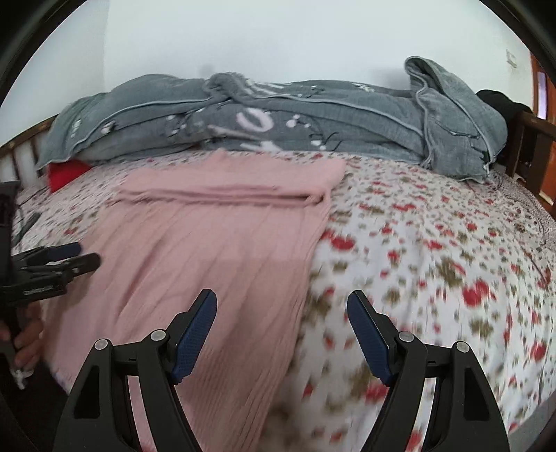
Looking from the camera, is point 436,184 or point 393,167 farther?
point 393,167

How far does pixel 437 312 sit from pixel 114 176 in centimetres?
71.8

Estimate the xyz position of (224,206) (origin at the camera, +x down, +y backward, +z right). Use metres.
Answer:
(-0.039, -0.263, -0.073)

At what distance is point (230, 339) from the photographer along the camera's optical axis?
13.0cm

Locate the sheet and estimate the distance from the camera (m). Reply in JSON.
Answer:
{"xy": [434, 250], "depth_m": 0.177}

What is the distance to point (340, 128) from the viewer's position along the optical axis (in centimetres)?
46.4

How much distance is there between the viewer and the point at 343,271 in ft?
0.555

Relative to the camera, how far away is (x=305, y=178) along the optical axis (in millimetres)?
282

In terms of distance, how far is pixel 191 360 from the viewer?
0.231 feet

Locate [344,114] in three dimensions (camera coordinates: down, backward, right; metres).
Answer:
(-0.292, -0.438, 0.149)

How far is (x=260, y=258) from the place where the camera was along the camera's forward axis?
0.602 feet

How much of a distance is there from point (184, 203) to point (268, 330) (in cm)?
20.8

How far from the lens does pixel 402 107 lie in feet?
1.387

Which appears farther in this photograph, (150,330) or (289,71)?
(289,71)

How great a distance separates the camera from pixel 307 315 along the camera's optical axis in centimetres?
14.3

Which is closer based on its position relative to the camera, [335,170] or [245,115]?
[335,170]

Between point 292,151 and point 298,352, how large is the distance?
0.463 m

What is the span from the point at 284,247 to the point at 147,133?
1.965ft
